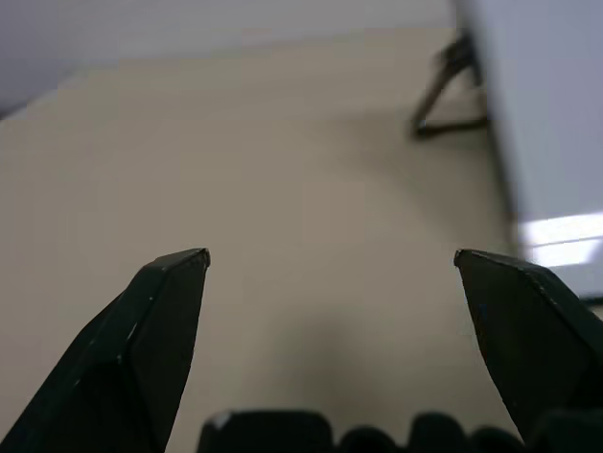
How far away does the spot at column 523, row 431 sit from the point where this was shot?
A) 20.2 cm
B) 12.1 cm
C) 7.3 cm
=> C) 7.3 cm
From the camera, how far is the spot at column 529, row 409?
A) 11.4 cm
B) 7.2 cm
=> B) 7.2 cm
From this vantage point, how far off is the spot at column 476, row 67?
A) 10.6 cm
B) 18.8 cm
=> B) 18.8 cm
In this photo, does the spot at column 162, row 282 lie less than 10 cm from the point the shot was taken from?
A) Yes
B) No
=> A) Yes
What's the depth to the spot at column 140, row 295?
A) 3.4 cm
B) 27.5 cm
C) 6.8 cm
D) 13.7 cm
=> C) 6.8 cm
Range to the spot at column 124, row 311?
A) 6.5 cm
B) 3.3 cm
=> A) 6.5 cm
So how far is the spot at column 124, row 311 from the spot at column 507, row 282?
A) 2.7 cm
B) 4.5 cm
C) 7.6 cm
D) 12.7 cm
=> C) 7.6 cm
